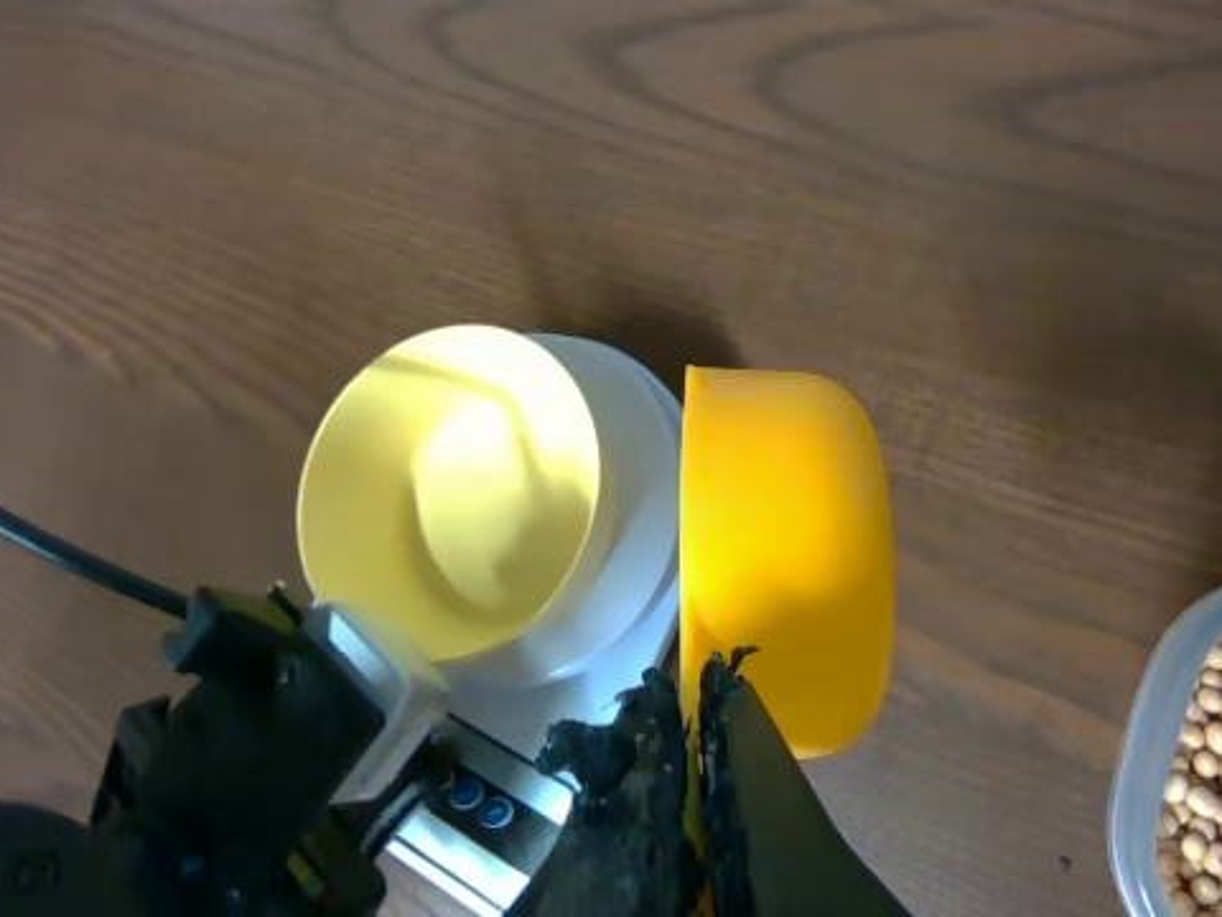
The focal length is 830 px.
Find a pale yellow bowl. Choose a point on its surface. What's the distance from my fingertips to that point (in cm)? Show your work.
Where the fingertips would meet: pixel (664, 757), depth: about 9.5 cm
Pale yellow bowl: pixel (451, 497), depth: about 33.0 cm
Forward = object depth - fingertip depth = 33.0 - 9.5 = 23.5 cm
Right of the fingertips: about -8.6 cm
Down from the fingertips: about -1.7 cm
Distance = sqrt(forward^2 + right^2 + down^2) = sqrt(23.5^2 + (-8.6)^2 + (-1.7)^2) = 25.1 cm
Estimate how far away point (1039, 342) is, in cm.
32.2
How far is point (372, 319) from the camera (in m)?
0.421
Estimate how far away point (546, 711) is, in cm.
31.7
